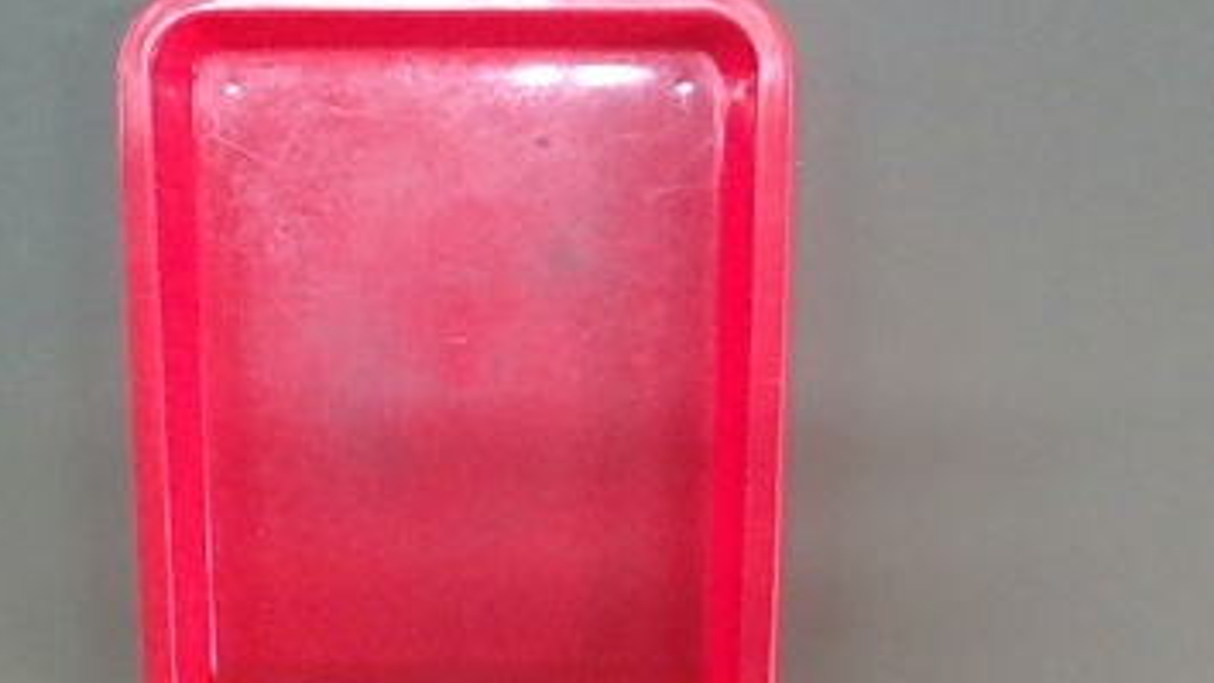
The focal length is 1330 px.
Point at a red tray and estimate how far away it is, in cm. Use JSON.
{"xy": [461, 228], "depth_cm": 55.9}
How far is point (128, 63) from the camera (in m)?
0.52
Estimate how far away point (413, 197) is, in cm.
55.8
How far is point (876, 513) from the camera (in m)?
0.57
